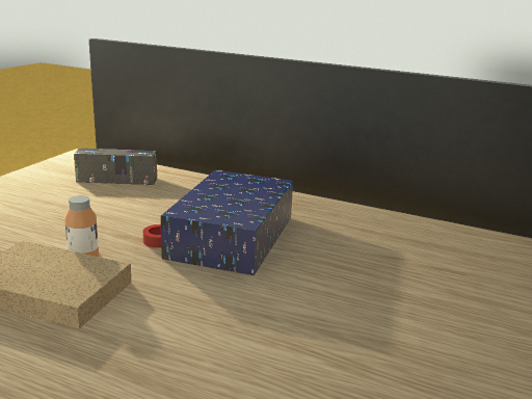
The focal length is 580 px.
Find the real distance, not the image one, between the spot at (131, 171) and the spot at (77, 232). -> 13 in.
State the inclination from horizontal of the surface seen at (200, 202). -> 0°.
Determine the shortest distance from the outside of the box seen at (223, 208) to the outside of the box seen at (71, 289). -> 3 in.
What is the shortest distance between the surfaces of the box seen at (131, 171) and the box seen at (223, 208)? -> 7 in.
